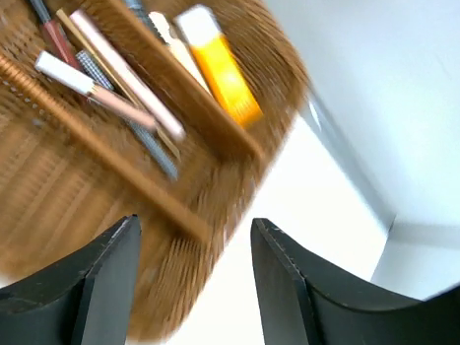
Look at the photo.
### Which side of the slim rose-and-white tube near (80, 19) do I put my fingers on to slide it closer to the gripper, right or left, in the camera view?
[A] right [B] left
[B]

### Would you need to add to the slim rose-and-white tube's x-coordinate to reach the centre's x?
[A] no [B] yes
[B]

